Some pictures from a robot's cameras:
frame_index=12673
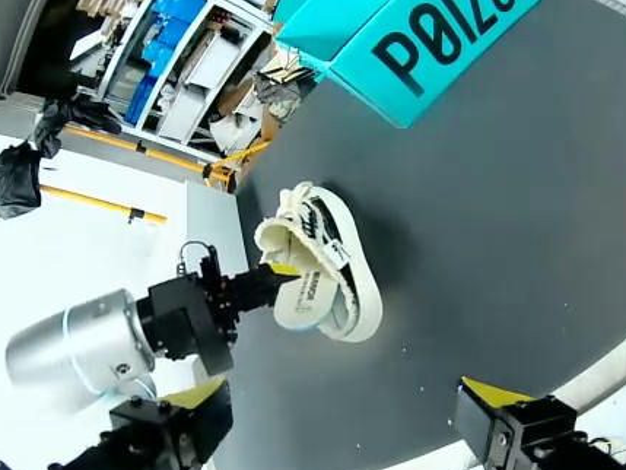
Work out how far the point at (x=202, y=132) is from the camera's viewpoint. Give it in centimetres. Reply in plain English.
The point at (x=202, y=132) lies at roughly 261 centimeters from the camera.
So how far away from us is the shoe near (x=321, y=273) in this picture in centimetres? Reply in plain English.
Along the camera's viewing axis, the shoe near (x=321, y=273) is 36 centimeters out.
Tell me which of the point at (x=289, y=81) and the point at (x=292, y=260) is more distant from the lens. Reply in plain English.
Between the point at (x=289, y=81) and the point at (x=292, y=260), the greater distance from the camera belongs to the point at (x=289, y=81).
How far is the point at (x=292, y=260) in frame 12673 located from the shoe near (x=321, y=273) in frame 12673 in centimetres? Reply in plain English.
The 3D distance between the point at (x=292, y=260) in frame 12673 and the shoe near (x=321, y=273) in frame 12673 comes to 4 centimeters.
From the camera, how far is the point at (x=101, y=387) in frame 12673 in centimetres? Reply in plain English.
Relative to the camera, the point at (x=101, y=387) in frame 12673 sits at a depth of 24 centimeters.
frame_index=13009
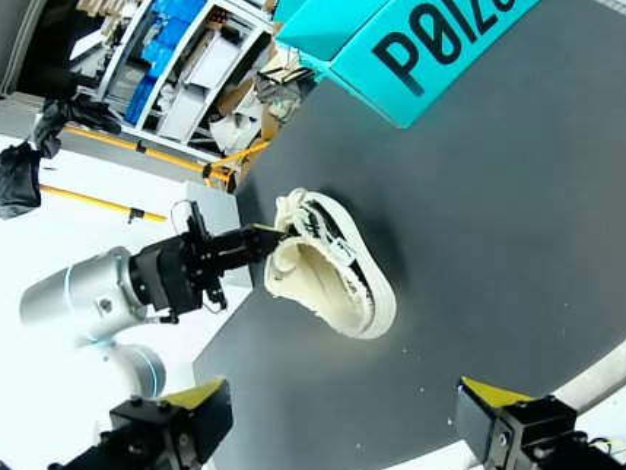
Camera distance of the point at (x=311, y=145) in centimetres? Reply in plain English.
The depth of the point at (x=311, y=145) is 57 centimeters.
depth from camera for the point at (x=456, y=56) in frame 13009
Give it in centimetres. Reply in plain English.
Measured from the camera, the point at (x=456, y=56) in frame 13009 is 33 centimeters away.
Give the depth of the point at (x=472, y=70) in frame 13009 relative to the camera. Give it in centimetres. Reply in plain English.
In camera coordinates, the point at (x=472, y=70) in frame 13009 has a depth of 34 centimeters.
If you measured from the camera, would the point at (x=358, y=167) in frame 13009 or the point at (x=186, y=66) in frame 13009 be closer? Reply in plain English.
For the point at (x=358, y=167) in frame 13009 versus the point at (x=186, y=66) in frame 13009, closer to the camera is the point at (x=358, y=167) in frame 13009.
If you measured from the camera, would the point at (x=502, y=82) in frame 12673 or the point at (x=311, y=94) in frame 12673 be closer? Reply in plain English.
Of the point at (x=502, y=82) in frame 12673 and the point at (x=311, y=94) in frame 12673, the camera is closer to the point at (x=502, y=82) in frame 12673.
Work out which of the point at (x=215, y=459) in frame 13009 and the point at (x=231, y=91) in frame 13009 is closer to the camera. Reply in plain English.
For the point at (x=215, y=459) in frame 13009 versus the point at (x=231, y=91) in frame 13009, closer to the camera is the point at (x=215, y=459) in frame 13009.
